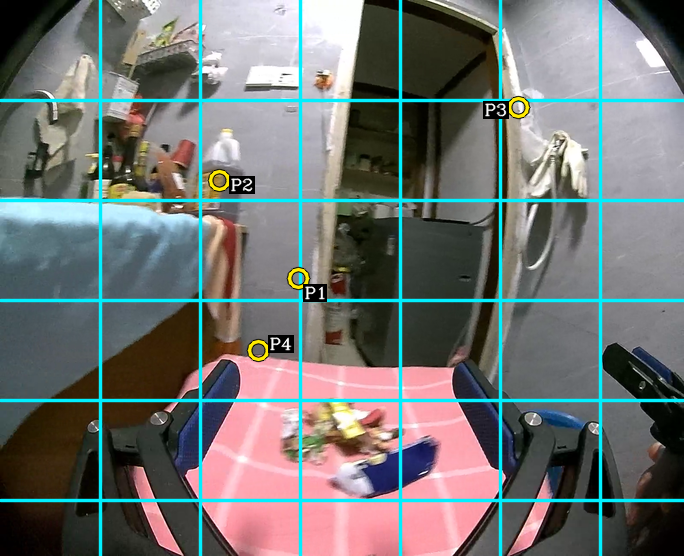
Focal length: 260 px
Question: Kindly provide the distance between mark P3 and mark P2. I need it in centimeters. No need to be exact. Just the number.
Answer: 116

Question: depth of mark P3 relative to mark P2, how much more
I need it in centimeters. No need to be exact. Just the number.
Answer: 21

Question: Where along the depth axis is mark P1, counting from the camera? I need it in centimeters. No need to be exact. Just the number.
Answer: 76

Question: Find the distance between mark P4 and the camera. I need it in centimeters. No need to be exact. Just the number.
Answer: 78

